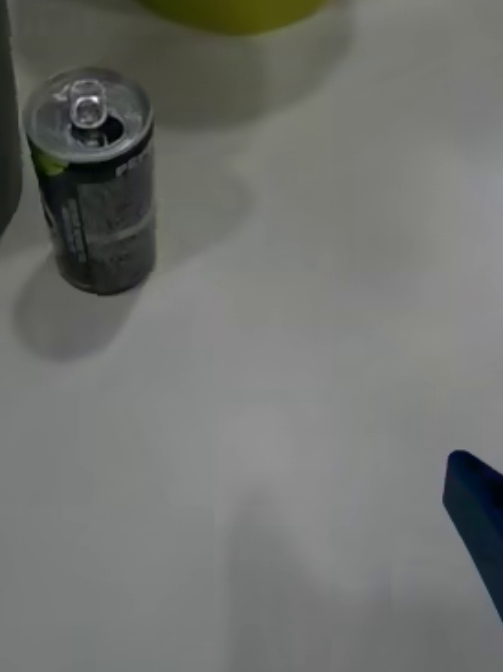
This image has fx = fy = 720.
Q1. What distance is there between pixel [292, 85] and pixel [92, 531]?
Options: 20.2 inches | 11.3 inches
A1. 11.3 inches

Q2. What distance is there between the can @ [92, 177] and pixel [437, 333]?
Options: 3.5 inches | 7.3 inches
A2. 7.3 inches

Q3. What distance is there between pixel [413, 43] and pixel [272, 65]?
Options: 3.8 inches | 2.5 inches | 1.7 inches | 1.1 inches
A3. 3.8 inches

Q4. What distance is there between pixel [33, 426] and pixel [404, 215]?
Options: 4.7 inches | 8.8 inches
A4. 8.8 inches

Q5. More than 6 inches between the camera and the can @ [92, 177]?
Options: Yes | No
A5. Yes

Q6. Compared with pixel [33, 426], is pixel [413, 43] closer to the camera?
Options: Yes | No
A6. No

